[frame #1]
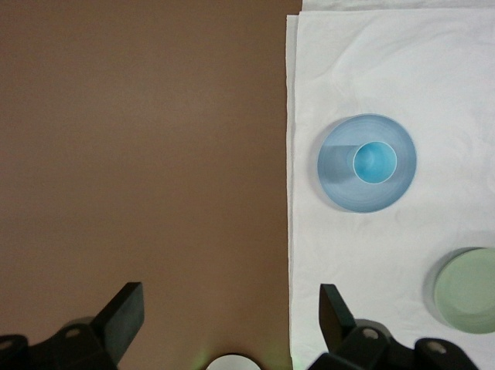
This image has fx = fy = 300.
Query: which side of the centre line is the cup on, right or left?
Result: right
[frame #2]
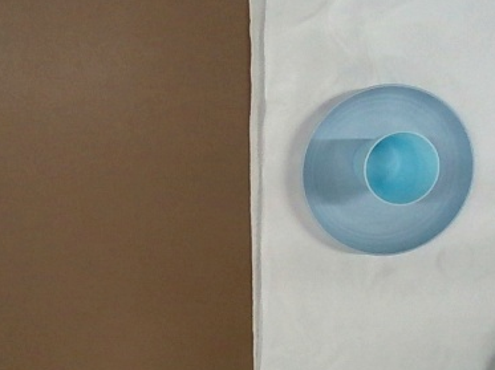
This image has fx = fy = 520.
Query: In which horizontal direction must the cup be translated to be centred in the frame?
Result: left
